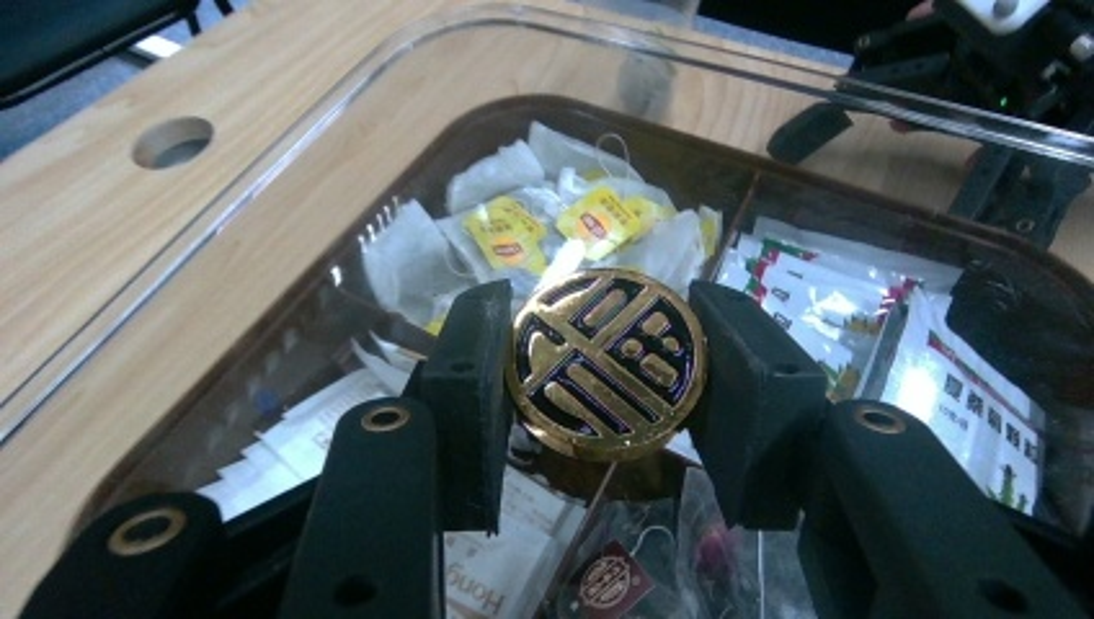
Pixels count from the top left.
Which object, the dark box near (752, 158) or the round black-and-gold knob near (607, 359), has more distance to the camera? The dark box.
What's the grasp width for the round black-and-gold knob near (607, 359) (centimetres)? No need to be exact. 3 cm.
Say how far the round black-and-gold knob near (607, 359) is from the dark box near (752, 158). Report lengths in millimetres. 166 mm.
